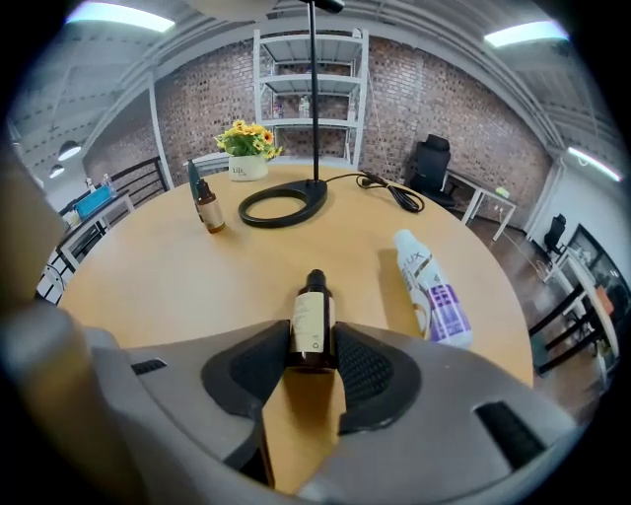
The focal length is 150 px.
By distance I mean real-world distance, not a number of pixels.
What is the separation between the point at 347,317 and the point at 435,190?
2.261 metres

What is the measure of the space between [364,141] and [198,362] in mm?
2379

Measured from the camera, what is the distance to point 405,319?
117mm

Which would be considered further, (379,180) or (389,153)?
(389,153)

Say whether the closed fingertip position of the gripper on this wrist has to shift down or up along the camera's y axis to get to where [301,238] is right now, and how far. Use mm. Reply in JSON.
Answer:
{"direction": "up", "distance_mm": 66}

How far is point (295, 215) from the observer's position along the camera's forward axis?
0.231 metres

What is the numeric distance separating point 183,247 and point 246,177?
1.037ft

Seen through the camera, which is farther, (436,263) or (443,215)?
(443,215)

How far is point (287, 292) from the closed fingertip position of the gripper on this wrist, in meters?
0.040

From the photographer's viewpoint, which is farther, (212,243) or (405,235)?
(212,243)

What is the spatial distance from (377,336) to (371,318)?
0.052m

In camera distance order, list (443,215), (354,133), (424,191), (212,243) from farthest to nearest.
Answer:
(354,133), (424,191), (443,215), (212,243)

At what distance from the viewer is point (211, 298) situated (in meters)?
0.131

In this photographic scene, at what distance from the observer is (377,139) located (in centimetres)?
167.7

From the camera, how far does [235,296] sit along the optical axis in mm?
135

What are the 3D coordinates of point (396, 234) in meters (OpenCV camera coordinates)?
(0.108, -0.017, 0.172)

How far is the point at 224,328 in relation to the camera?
0.359 ft

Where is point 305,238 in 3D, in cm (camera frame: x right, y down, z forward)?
(-0.9, -1.3, 20.7)

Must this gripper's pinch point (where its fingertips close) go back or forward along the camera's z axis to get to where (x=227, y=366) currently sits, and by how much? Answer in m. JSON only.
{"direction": "back", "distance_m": 0.059}

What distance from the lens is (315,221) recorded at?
242 millimetres

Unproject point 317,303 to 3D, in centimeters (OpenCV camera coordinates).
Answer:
(0.5, 4.5, 11.6)

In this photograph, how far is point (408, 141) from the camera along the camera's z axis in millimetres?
1609

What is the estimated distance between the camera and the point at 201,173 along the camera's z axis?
202.1 cm

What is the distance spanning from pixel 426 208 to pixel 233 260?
420mm

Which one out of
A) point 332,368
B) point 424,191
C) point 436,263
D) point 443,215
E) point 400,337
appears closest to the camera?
point 400,337

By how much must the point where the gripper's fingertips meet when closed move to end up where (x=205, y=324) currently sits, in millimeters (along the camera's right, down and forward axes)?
(-90, 18, 3)

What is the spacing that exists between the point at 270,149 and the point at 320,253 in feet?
1.207
